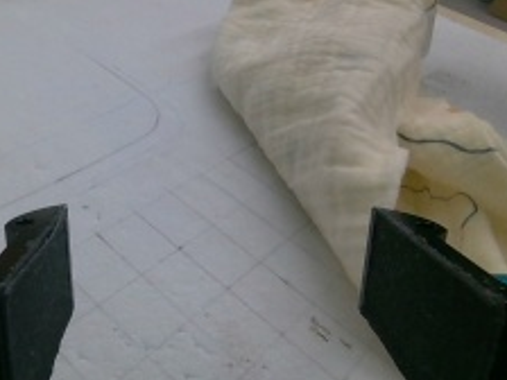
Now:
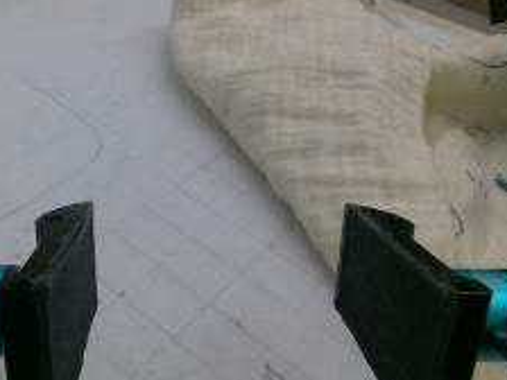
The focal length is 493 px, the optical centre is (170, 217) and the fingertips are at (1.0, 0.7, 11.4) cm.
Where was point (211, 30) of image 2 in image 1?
[255, 21]
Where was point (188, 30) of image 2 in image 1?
[237, 18]
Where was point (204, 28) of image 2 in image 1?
[251, 18]
